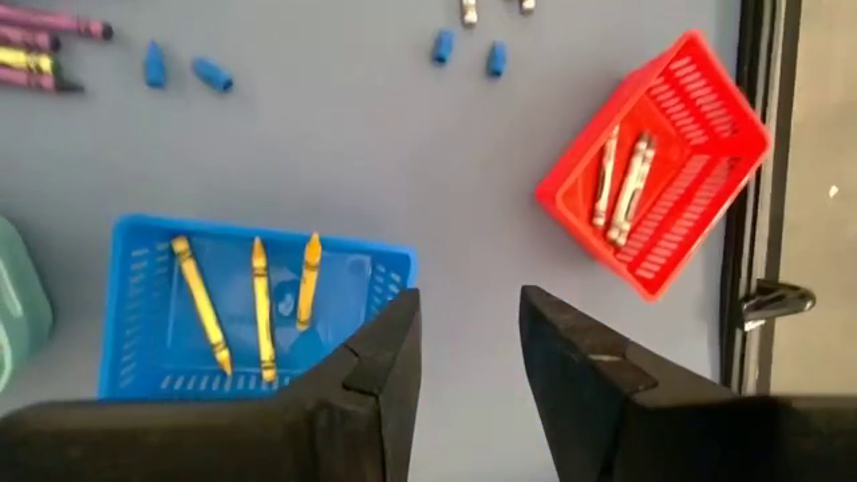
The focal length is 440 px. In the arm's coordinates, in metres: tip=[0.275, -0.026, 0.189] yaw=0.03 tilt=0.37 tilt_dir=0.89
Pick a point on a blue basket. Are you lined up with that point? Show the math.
Blue basket: pixel (158, 366)
Spot straight below the gripper: (387, 253)
Gap right in the image ≈ -0.132 m
Gap up in the image ≈ -0.070 m
Image right, in the arm's axes = (cos(yaw), sin(yaw)) = (cos(0.03), sin(0.03)) = (1.000, 0.030)
Image up, in the arm's axes = (-sin(yaw), cos(yaw)) = (-0.030, 1.000)
Move = gap right * image right + gap up * image up = -0.132 * (1.000, 0.030) + (-0.070) * (-0.030, 1.000) = (-0.130, -0.074) m
Goal = tip + move = (0.275, -0.026) + (-0.130, -0.074) = (0.145, -0.100) m
Length of the move = sqrt((-0.130)^2 + (-0.074)^2) = 0.150 m
Lined up (within 0.02 m)? 0.150 >= 0.02, so no
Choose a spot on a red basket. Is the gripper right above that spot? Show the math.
Red basket: pixel (676, 99)
Spot straight below the gripper: (387, 253)
Gap right in the image ≈ 0.225 m
Gap up in the image ≈ 0.107 m
Image right, in the arm's axes = (cos(yaw), sin(yaw)) = (cos(0.03), sin(0.03)) = (1.000, 0.030)
Image up, in the arm's axes = (-sin(yaw), cos(yaw)) = (-0.030, 1.000)
Move = gap right * image right + gap up * image up = 0.225 * (1.000, 0.030) + 0.107 * (-0.030, 1.000) = (0.222, 0.114) m
Goal = tip + move = (0.275, -0.026) + (0.222, 0.114) = (0.497, 0.088) m
Length of the move = sqrt(0.222^2 + 0.114^2) = 0.250 m
Lined up (within 0.02 m)? 0.250 >= 0.02, so no
